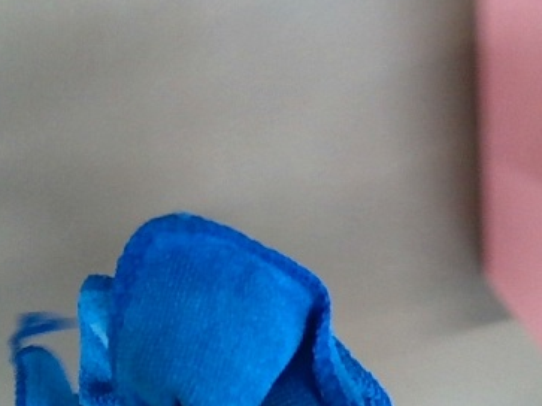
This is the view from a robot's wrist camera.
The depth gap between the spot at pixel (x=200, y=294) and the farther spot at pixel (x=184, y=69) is 15 centimetres.
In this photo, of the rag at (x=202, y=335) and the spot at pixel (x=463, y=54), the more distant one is the spot at pixel (x=463, y=54).
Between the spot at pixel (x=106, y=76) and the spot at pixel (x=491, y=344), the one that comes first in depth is the spot at pixel (x=106, y=76).
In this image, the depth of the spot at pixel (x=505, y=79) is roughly 31 centimetres.
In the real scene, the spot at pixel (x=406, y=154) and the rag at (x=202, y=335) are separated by 23 centimetres, point to point.
